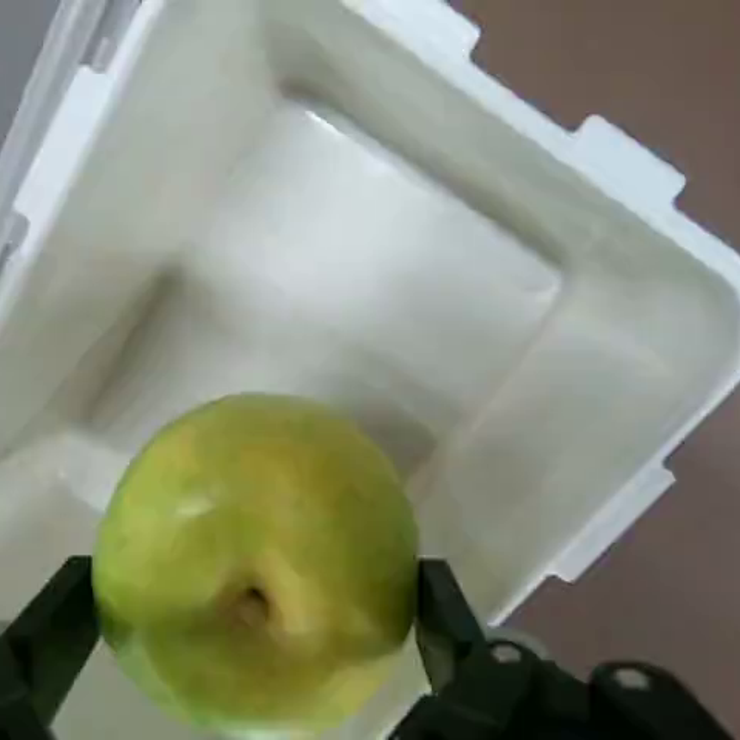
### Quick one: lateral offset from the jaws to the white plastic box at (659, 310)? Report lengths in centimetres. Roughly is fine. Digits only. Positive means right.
+10

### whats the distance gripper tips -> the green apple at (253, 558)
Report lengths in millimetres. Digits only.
40

